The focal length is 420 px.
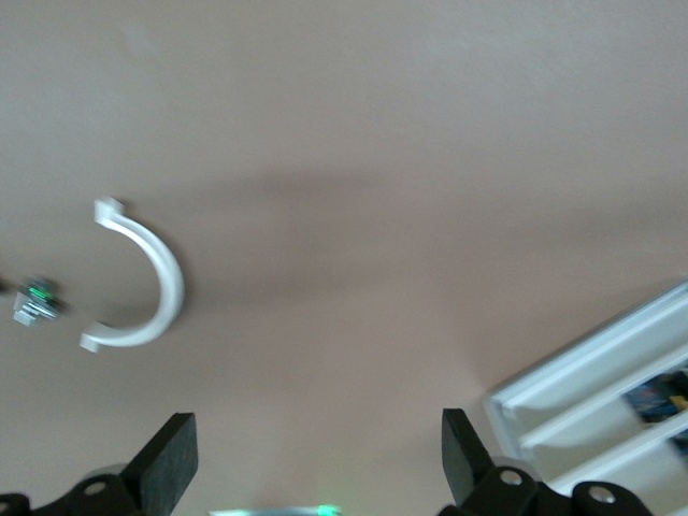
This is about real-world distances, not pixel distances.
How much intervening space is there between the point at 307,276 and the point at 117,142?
0.819 ft

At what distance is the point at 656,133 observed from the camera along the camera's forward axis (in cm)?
41.7

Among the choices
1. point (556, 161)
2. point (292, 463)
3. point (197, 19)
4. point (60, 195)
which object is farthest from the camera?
point (292, 463)

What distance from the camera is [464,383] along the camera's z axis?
53.3cm

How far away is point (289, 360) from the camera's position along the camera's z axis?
53.0cm

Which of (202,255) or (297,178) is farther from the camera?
(202,255)

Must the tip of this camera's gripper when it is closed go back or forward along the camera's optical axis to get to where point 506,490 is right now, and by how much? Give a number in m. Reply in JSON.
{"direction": "back", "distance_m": 0.066}

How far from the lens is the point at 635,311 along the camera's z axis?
0.48 m

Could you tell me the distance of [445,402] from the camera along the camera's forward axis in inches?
21.48

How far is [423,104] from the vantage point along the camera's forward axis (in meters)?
0.42

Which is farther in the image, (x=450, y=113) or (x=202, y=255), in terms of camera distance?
(x=202, y=255)

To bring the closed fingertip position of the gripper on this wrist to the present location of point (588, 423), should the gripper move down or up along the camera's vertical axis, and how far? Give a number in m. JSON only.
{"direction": "down", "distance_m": 0.106}

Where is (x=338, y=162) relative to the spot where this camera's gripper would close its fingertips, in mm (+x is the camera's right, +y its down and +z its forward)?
(1, -167, 275)

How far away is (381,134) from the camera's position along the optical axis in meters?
0.43

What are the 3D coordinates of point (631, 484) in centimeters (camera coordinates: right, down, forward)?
(25.5, 19.9, 37.1)

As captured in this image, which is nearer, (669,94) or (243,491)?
(669,94)

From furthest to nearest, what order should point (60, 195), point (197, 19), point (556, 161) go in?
point (60, 195) → point (556, 161) → point (197, 19)

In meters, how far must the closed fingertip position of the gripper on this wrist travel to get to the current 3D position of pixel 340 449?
0.46

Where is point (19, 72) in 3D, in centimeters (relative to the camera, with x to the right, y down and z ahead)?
(-33.0, -19.2, 41.7)

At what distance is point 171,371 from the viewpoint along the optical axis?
54.3cm

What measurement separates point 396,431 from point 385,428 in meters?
0.01

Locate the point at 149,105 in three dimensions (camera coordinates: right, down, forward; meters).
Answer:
(-0.203, -0.161, 0.425)

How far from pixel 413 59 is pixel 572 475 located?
0.43 meters

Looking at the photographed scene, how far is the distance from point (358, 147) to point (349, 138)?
1.3 centimetres

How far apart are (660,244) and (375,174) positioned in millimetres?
326

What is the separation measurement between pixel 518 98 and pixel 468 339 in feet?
0.91

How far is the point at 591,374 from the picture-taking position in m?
0.48
